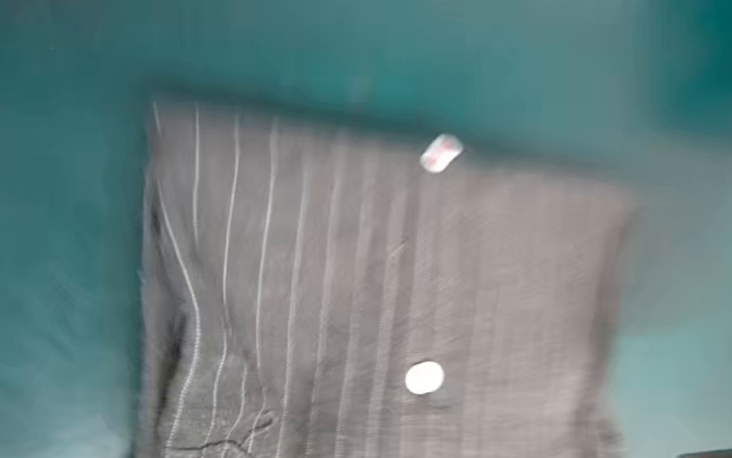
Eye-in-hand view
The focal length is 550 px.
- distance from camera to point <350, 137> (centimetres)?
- approx. 25.1 centimetres
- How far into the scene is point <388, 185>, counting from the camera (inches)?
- approx. 9.4 inches
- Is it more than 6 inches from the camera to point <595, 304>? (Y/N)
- Y
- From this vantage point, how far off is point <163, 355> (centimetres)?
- approx. 21.8 centimetres
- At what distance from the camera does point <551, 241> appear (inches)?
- approx. 10.5 inches
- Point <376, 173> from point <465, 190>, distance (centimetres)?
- approx. 4.2 centimetres
